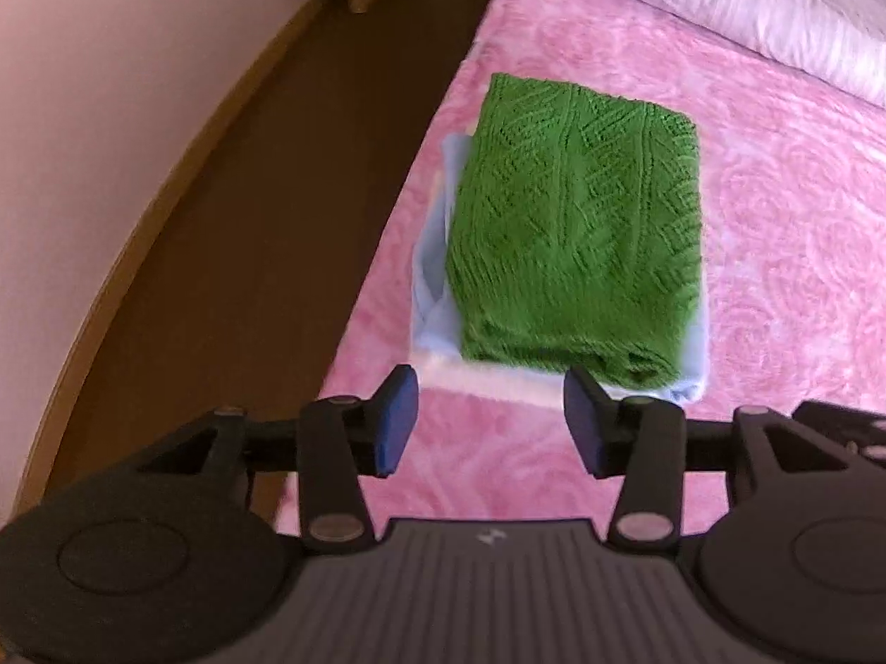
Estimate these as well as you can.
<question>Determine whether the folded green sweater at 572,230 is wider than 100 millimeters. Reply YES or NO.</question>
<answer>YES</answer>
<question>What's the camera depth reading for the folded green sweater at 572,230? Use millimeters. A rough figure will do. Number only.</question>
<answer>382</answer>
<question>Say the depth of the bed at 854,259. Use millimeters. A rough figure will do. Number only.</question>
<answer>528</answer>
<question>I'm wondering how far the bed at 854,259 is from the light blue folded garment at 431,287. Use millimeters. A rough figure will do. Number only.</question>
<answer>502</answer>
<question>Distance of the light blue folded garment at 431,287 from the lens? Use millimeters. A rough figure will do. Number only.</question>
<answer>394</answer>
